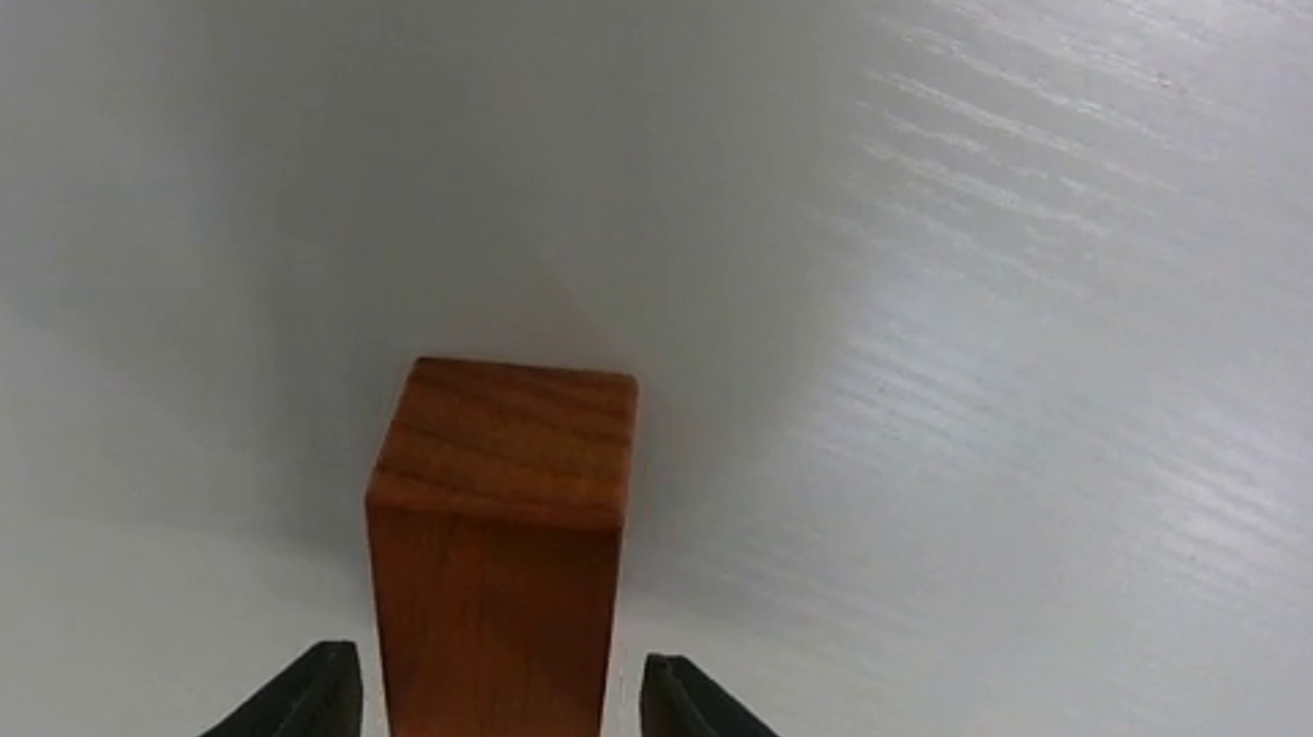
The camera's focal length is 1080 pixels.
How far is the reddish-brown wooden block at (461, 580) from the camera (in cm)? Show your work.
True span ~ 2.8 cm
Opposite edges: (372, 570), (611, 597)
Span in pixels = sqrt((611 - 372)**2 + (597 - 570)**2) = 241 px
Distance from the camera = focal length * true span / span in pixels = 1080 * 2.8 / 241 = 12.5 cm
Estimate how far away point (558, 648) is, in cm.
13.1
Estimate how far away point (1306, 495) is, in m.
0.136
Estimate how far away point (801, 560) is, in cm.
15.6
